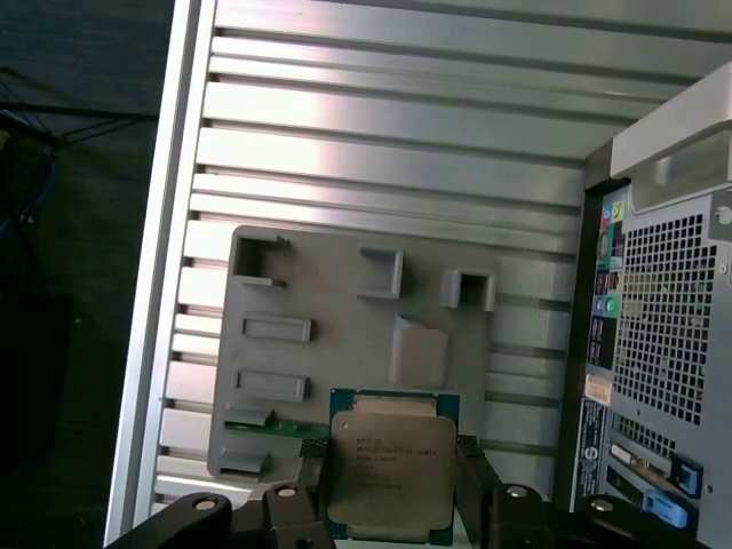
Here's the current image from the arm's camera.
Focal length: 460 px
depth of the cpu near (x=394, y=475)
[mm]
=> 152
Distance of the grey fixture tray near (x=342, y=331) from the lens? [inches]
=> 14.5
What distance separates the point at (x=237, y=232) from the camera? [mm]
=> 335
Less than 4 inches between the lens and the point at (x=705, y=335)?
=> no
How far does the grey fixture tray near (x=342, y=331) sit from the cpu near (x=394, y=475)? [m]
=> 0.220
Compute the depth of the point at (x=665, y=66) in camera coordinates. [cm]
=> 37.4
